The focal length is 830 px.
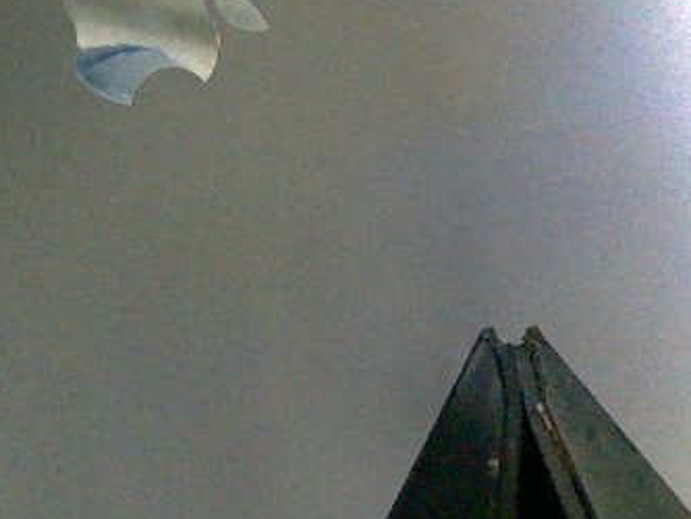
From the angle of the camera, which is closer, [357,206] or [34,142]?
[357,206]

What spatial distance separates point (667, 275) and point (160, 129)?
9.2cm

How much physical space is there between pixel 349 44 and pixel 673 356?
6.9 cm

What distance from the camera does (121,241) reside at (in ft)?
0.53

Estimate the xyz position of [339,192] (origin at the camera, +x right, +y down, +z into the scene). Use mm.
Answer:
(-1, -11, 138)

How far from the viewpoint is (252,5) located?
14.1 centimetres

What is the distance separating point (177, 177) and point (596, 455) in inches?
3.90

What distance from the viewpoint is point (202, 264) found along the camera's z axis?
0.15 metres

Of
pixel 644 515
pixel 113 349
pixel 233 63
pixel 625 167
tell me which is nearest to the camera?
pixel 644 515

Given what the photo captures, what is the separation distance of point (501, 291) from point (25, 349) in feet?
0.33

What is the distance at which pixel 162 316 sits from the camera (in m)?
0.16

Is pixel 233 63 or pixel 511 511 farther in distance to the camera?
pixel 233 63

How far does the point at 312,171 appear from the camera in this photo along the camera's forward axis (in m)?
0.14

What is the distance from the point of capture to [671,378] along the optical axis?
11.8cm

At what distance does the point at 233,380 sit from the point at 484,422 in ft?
0.26

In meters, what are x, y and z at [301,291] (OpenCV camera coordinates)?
(-0.007, 0.005, 0.144)

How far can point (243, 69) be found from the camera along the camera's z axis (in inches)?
5.64

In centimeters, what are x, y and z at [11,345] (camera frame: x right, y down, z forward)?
(-6.7, 1.7, 17.6)

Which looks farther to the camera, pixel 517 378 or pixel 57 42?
pixel 57 42

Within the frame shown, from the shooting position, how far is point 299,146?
14.0cm

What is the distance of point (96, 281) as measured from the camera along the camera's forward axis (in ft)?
0.54

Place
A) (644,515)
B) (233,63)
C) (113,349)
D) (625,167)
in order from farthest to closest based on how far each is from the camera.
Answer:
(113,349) > (233,63) > (625,167) > (644,515)

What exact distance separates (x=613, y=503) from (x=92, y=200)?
12.0 centimetres
